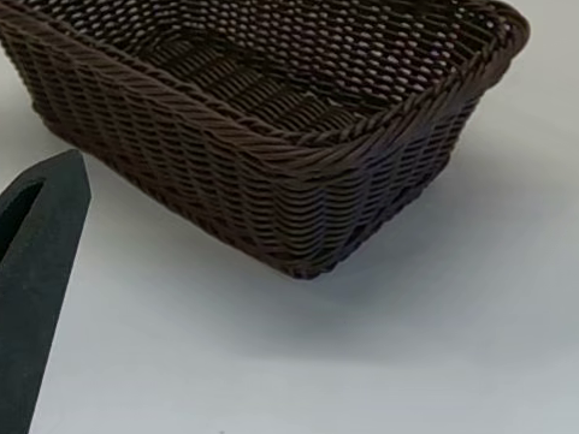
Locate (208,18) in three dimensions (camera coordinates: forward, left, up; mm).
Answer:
(559, 58, 143)

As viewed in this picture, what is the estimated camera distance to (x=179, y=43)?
1.831 ft

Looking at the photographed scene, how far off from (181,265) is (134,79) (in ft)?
0.326

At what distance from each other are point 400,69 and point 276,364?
0.676 ft

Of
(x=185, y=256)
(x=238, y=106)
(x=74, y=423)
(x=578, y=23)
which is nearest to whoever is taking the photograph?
(x=74, y=423)

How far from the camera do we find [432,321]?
371 millimetres

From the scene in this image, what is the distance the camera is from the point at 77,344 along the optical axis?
0.365 m

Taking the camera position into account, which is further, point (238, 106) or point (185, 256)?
point (238, 106)

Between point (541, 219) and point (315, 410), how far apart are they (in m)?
0.178

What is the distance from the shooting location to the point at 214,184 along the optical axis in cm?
38.0

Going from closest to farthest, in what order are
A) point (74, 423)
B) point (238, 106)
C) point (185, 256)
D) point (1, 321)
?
point (1, 321) → point (74, 423) → point (185, 256) → point (238, 106)

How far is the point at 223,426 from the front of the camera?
1.079 ft

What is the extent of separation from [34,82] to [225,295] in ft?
0.600

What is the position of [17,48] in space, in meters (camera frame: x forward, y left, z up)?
(0.442, 0.154, 0.095)

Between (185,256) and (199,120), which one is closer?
(199,120)

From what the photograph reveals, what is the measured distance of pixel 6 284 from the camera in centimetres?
9.3

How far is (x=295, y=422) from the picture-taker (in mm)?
329

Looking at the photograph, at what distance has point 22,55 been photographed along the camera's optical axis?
44.5 centimetres

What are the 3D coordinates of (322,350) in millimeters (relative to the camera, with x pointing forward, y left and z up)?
(358, -15, -61)

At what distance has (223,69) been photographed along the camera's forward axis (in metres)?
0.537

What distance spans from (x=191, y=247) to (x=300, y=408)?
4.70 inches

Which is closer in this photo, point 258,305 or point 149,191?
point 258,305

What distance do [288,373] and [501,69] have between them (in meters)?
0.181
